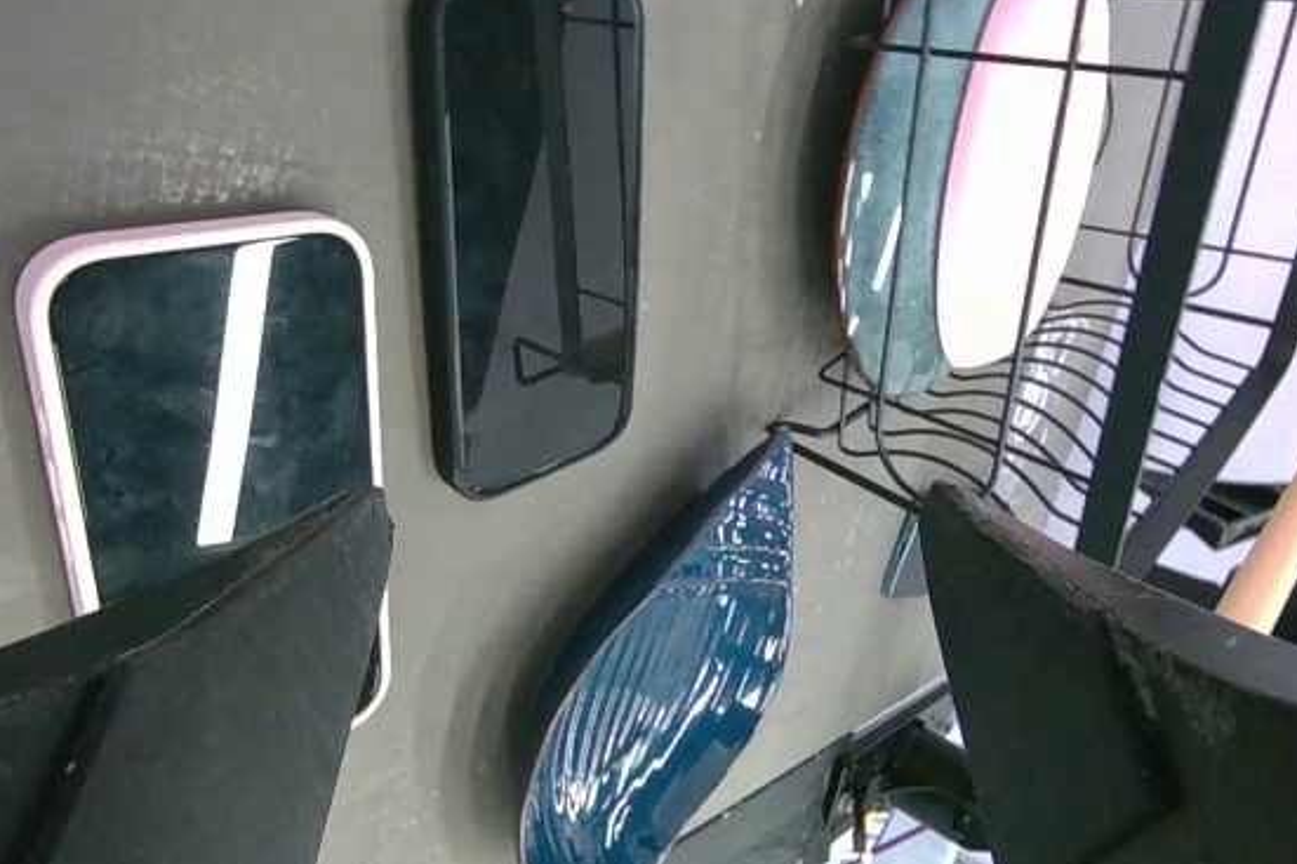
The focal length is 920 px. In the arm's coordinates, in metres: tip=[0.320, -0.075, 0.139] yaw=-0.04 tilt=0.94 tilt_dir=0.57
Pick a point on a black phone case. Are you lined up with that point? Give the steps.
Black phone case: at (427, 12)
Where the gripper would land if lowered straight down: (302, 355)
Error right in the image ~ 0.044 m
Error up in the image ~ 0.076 m
Image right, in the arm's axes = (cos(yaw), sin(yaw)) = (cos(-0.04), sin(-0.04)) = (0.999, -0.040)
Image up, in the arm's axes = (-sin(yaw), cos(yaw)) = (0.040, 0.999)
Move = error right * image right + error up * image up = 0.044 * (0.999, -0.040) + 0.076 * (0.040, 0.999) = (0.047, 0.074) m
Target = tip + move = (0.320, -0.075) + (0.047, 0.074) = (0.367, -0.001) m
Length of the move = sqrt(0.047**2 + 0.074**2) = 0.088 m
Lined up (within 0.02 m)? 0.088 >= 0.02, so no
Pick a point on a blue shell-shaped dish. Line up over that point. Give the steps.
Blue shell-shaped dish: at (662, 686)
Where the gripper would land if lowered straight down: (302, 355)
Error right in the image ~ 0.131 m
Error up in the image ~ -0.180 m
Image right, in the arm's axes = (cos(yaw), sin(yaw)) = (cos(-0.04), sin(-0.04)) = (0.999, -0.040)
Image up, in the arm's axes = (-sin(yaw), cos(yaw)) = (0.040, 0.999)
Move = error right * image right + error up * image up = 0.131 * (0.999, -0.040) + (-0.180) * (0.040, 0.999) = (0.124, -0.185) m
Target = tip + move = (0.320, -0.075) + (0.124, -0.185) = (0.444, -0.260) m
Length of the move = sqrt(0.124**2 + (-0.185)**2) = 0.223 m
Lined up before moving (within 0.02 m)? 0.223 >= 0.02, so no
